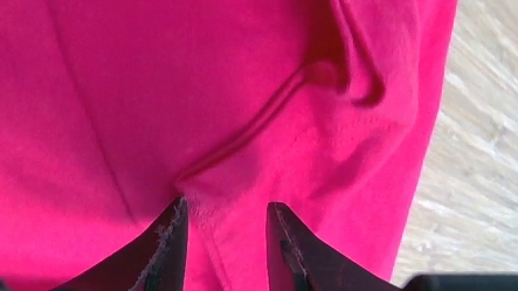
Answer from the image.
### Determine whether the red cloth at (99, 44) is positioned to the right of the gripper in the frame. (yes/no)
no

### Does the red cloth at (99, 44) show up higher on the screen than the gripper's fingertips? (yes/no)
yes

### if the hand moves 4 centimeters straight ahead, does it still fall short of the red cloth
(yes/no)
no

